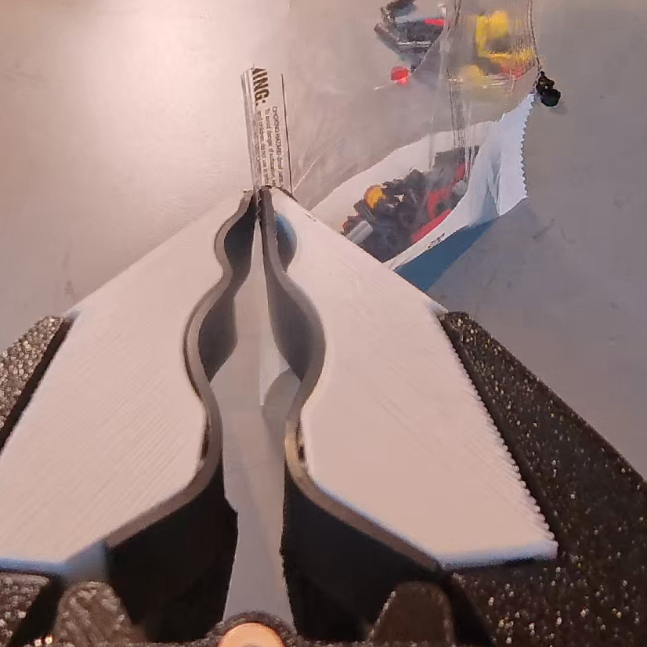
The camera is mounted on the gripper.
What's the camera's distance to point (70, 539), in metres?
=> 0.066
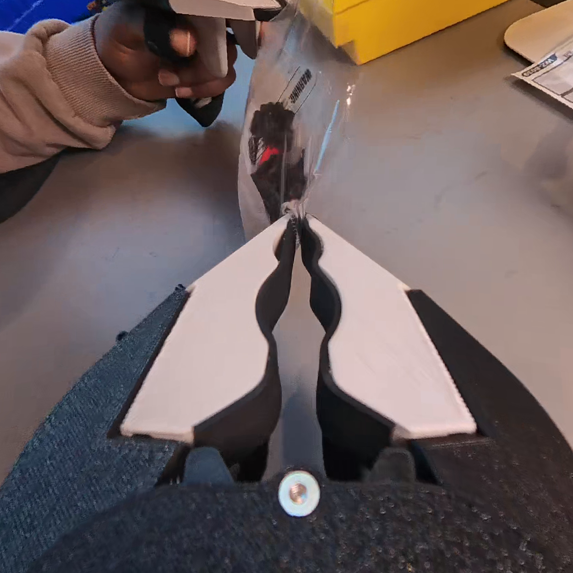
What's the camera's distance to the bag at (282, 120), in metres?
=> 0.149
